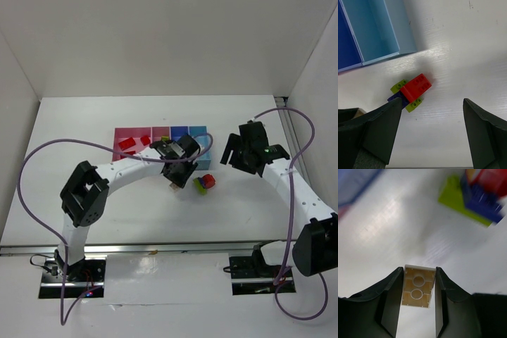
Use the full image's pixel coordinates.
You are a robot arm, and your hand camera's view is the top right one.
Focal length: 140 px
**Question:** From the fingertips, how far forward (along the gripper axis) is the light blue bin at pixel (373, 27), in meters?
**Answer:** 0.178 m.

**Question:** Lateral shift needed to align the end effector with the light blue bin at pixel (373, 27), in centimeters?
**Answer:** 12.1 cm to the left.

